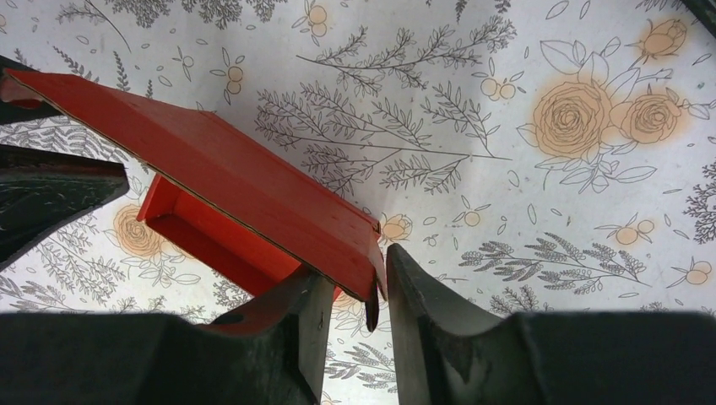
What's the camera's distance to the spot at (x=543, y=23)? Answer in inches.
7.5 in from the camera.
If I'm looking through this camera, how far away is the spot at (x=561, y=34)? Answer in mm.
The depth is 192 mm.
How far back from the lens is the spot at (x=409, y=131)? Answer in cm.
I'd estimate 21.6 cm.
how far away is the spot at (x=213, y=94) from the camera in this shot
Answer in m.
The spot at (x=213, y=94) sits about 0.227 m away.
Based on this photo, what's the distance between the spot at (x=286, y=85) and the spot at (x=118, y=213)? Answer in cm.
About 15.6 cm apart.
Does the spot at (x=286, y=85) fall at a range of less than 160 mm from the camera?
no
